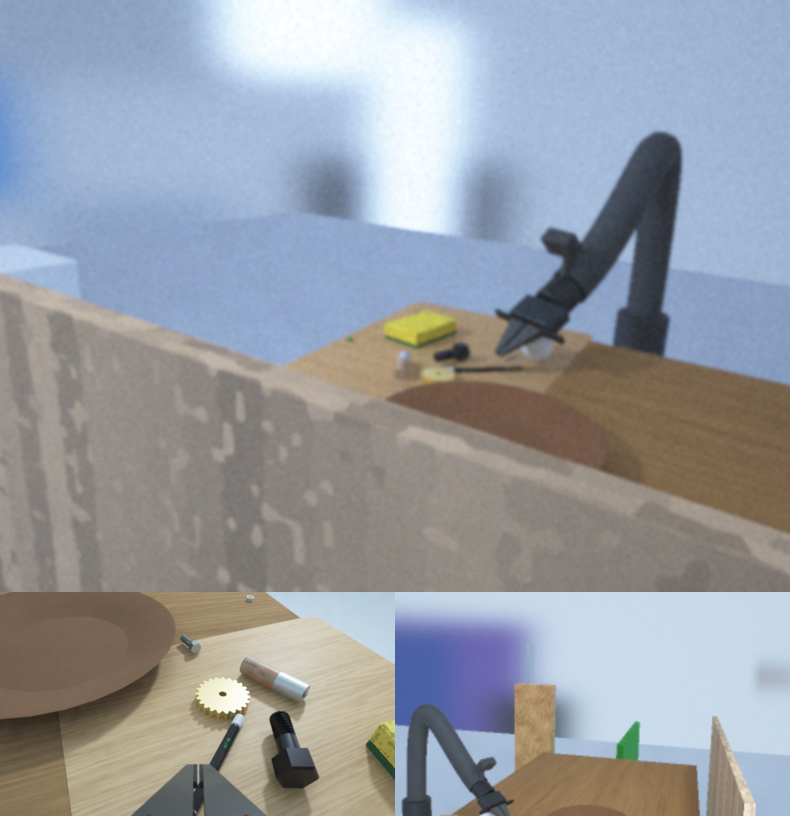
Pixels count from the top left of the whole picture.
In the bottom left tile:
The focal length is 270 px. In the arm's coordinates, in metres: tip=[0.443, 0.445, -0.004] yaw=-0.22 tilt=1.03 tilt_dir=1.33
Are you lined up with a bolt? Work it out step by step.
Bolt: at (290, 756)
Going straight down, the gripper lands at: (197, 786)
Offset right in the image ≈ 0.059 m
Offset up in the image ≈ 0.010 m
Image right, in the arm's axes = (cos(yaw), sin(yaw)) = (cos(-0.22), sin(-0.22)) = (0.976, -0.218)
Image up, in the arm's axes = (-sin(yaw), cos(yaw)) = (0.218, 0.976)
Move = offset right × image right + offset up × image up = 0.059 × (0.976, -0.218) + 0.010 × (0.218, 0.976) = (0.060, -0.003) m
New position = tip + move = (0.443, 0.445) + (0.060, -0.003) = (0.503, 0.442) m
Length of the move = √(0.060² + (-0.003)²) = 0.060 m
Lined up (within 0.02 m)? 0.060 ≥ 0.02, so no
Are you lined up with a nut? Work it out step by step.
Nut: at (249, 598)
Going straight down, the gripper lands at: (197, 786)
Offset right in the image ≈ 0.078 m
Offset up in the image ≈ 0.306 m
Image right, in the arm's axes = (cos(yaw), sin(yaw)) = (cos(-0.22), sin(-0.22)) = (0.976, -0.218)
Image up, in the arm's axes = (-sin(yaw), cos(yaw)) = (0.218, 0.976)
Move = offset right × image right + offset up × image up = 0.078 × (0.976, -0.218) + 0.306 × (0.218, 0.976) = (0.143, 0.282) m
New position = tip + move = (0.443, 0.445) + (0.143, 0.282) = (0.586, 0.727) m
Length of the move = √(0.143² + 0.282²) = 0.316 m
Lined up (within 0.02 m)? 0.316 ≥ 0.02, so no
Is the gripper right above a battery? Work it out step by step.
Battery: at (275, 679)
Going straight down, the gripper lands at: (197, 786)
Offset right in the image ≈ 0.070 m
Offset up in the image ≈ 0.103 m
Image right, in the arm's axes = (cos(yaw), sin(yaw)) = (cos(-0.22), sin(-0.22)) = (0.976, -0.218)
Image up, in the arm's axes = (-sin(yaw), cos(yaw)) = (0.218, 0.976)
Move = offset right × image right + offset up × image up = 0.070 × (0.976, -0.218) + 0.103 × (0.218, 0.976) = (0.091, 0.085) m
New position = tip + move = (0.443, 0.445) + (0.091, 0.085) = (0.534, 0.530) m
Length of the move = √(0.091² + 0.085²) = 0.125 m
Lined up (within 0.02 m)? 0.125 ≥ 0.02, so no
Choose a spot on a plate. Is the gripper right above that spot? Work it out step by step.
Plate: at (75, 647)
Going straight down, the gripper lands at: (197, 786)
Offset right in the image ≈ -0.131 m
Offset up in the image ≈ 0.164 m
Image right, in the arm's axes = (cos(yaw), sin(yaw)) = (cos(-0.22), sin(-0.22)) = (0.976, -0.218)
Image up, in the arm's axes = (-sin(yaw), cos(yaw)) = (0.218, 0.976)
Move = offset right × image right + offset up × image up = -0.131 × (0.976, -0.218) + 0.164 × (0.218, 0.976) = (-0.092, 0.189) m
New position = tip + move = (0.443, 0.445) + (-0.092, 0.189) = (0.351, 0.634) m
Length of the move = √((-0.092)² + 0.189²) = 0.210 m
Lined up (within 0.02 m)? 0.210 ≥ 0.02, so no
